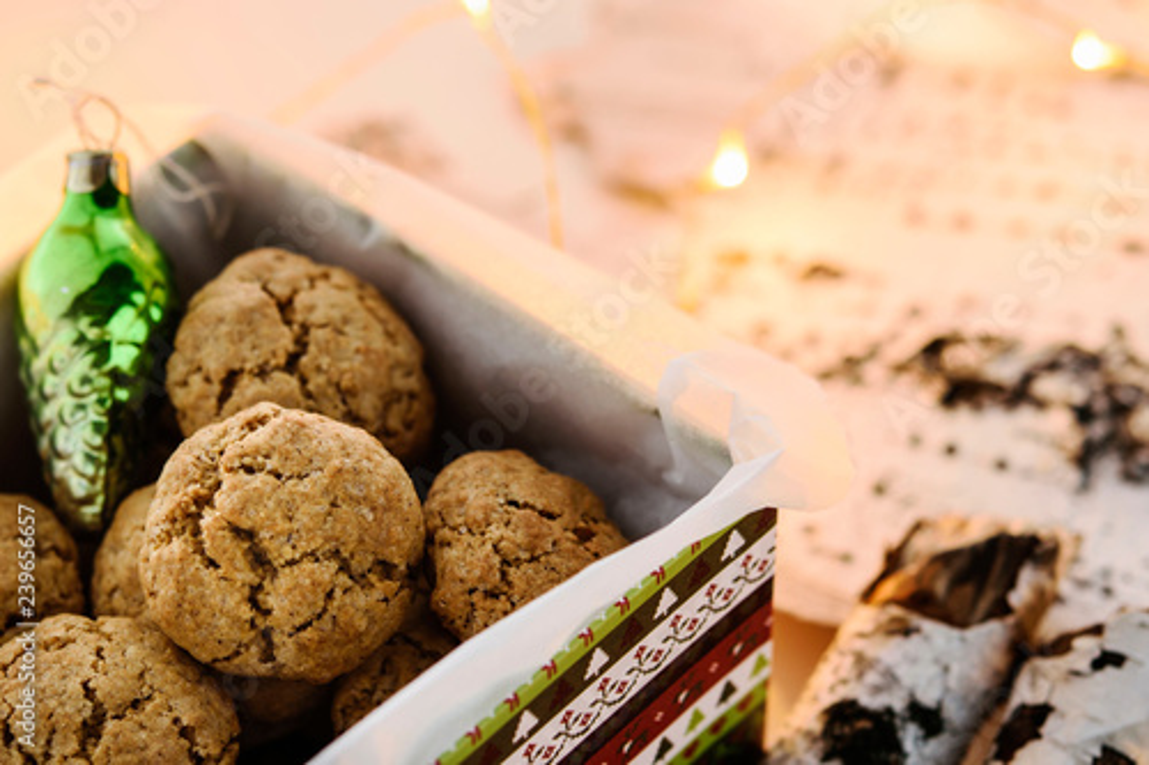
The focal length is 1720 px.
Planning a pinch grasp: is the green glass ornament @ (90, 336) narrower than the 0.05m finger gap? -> yes
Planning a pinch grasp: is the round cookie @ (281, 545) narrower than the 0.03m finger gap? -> no
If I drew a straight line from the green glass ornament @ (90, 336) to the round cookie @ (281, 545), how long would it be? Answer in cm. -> approximately 7.2cm
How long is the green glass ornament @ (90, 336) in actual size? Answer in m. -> approximately 0.074m
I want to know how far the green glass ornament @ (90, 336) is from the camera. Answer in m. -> approximately 0.337m
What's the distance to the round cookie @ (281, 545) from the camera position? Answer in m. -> approximately 0.294m
